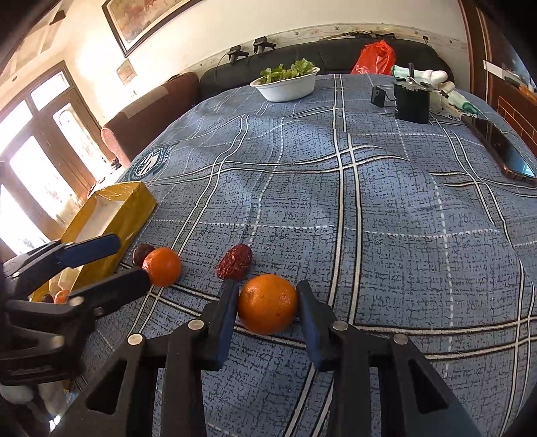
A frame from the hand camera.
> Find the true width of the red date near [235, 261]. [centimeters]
2.0 cm
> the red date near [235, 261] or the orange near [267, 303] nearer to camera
The orange
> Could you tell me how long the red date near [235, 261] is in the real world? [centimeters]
2.9 cm
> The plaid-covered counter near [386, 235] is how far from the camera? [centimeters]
12.9 cm
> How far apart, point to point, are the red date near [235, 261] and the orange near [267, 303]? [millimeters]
48 mm
